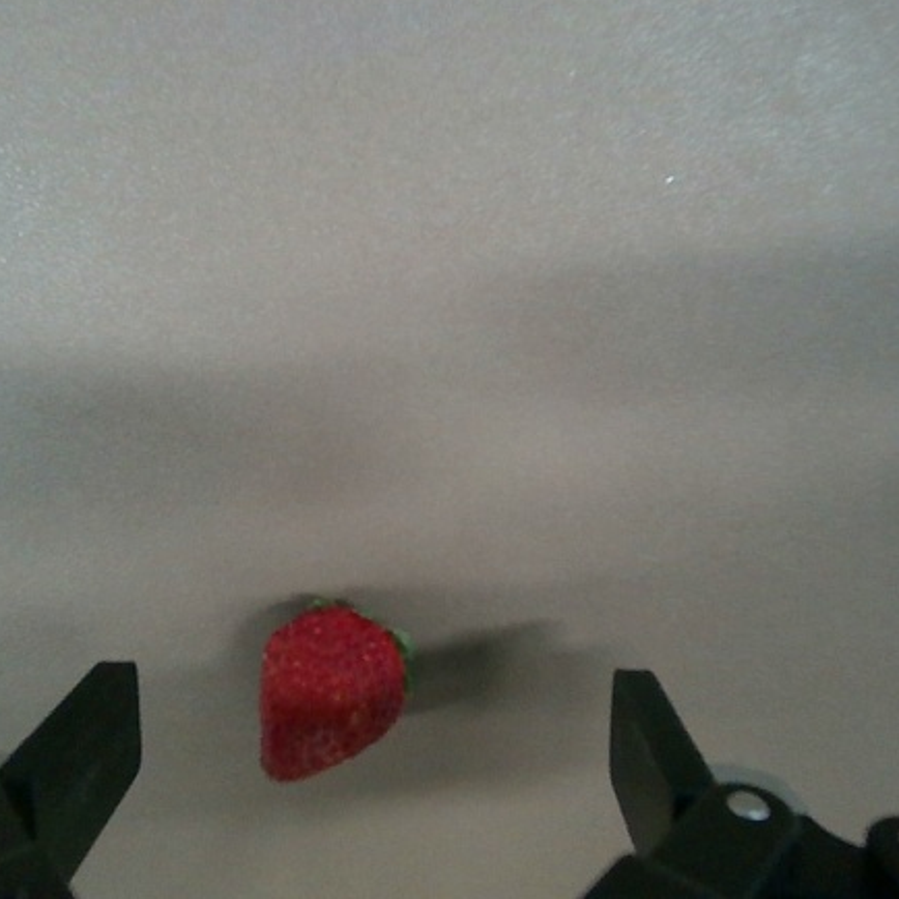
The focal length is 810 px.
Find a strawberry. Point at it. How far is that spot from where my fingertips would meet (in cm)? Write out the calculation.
Where the fingertips would meet: pixel (376, 714), depth ≈ 16.4 cm
Strawberry: pixel (334, 665), depth ≈ 16.4 cm
Forward = object depth - fingertip depth = 16.4 - 16.4 = 0.0 cm
Right of the fingertips ≈ -0.9 cm
Down from the fingertips ≈ -1.0 cm
Total distance = √(forward² + right² + down²) = √(0.0² + (-0.9)² + (-1.0)²) = 1.3 cm
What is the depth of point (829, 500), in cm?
17.2
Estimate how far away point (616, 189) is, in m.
0.160
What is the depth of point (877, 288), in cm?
16.4
